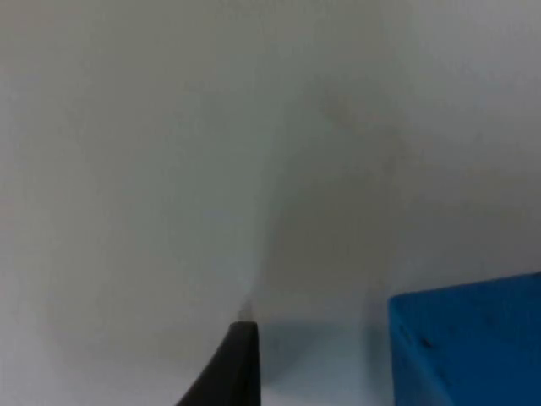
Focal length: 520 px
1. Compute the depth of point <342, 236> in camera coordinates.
It's about 110 millimeters away.
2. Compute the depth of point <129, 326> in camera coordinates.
It's about 111 millimeters away.
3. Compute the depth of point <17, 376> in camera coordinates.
It's about 111 millimeters away.
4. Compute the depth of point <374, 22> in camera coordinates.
It's about 98 millimeters away.
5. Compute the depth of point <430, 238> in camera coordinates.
It's about 112 millimeters away.
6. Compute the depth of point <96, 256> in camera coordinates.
It's about 106 millimeters away.
